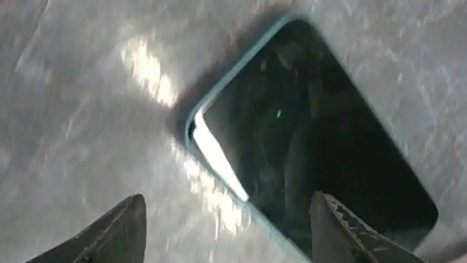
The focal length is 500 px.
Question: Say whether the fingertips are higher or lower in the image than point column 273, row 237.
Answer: higher

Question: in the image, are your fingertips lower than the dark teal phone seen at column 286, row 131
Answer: yes

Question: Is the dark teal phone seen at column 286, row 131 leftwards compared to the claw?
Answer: no

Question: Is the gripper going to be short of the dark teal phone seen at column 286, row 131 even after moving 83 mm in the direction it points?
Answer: no

